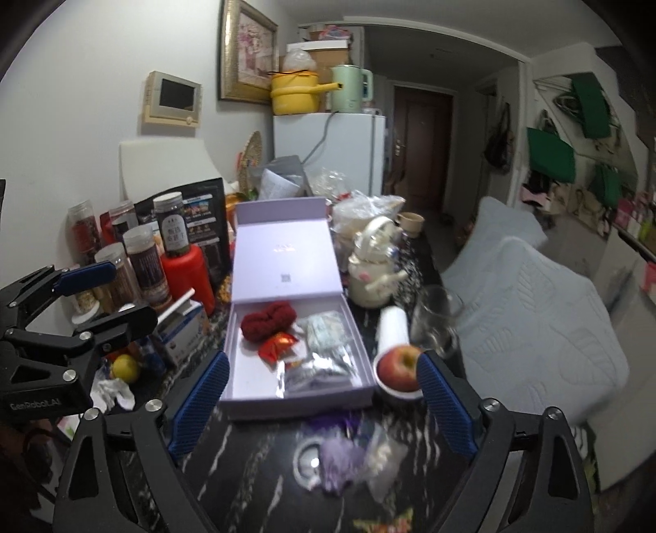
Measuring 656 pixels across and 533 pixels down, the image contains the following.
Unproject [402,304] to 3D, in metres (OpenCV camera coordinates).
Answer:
(0.186, 0.056, 0.567)

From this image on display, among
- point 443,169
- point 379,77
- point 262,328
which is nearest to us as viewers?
point 262,328

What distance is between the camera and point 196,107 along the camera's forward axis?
0.574m

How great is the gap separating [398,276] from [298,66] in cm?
97.4

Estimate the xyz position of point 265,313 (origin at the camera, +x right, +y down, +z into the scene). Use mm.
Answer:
(-106, 61, 452)

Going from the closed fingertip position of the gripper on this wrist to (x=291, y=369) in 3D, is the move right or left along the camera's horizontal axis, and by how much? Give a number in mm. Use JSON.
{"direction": "left", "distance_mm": 50}

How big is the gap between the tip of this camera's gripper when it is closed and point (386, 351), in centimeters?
25.9

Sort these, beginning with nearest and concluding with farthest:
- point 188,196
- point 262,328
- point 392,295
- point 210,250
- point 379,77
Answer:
point 262,328
point 188,196
point 210,250
point 392,295
point 379,77

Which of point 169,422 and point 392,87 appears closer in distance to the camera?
point 169,422

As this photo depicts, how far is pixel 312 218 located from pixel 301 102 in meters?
0.693

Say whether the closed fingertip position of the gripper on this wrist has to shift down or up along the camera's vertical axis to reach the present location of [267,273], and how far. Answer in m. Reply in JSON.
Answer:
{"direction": "up", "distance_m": 0.050}

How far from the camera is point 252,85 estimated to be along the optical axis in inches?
30.73

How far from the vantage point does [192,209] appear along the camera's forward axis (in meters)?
0.498

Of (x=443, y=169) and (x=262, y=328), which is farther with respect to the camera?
(x=443, y=169)

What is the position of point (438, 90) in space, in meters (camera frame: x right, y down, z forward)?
(1.677, -2.763, 2.622)

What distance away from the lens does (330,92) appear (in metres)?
1.022

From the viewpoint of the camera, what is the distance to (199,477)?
23.4 centimetres

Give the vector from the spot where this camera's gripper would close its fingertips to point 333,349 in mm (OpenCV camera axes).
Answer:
(17, 81, 286)

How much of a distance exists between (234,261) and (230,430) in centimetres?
34.7

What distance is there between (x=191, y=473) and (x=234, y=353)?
9.16 inches

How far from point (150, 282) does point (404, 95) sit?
4001 mm

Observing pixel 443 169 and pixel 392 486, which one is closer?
pixel 392 486

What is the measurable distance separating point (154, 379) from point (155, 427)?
0.416 m

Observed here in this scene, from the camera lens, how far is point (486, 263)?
76.0 cm

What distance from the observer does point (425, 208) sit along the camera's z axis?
373.9 centimetres

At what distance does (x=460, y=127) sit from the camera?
8.918 ft

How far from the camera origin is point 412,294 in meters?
0.598
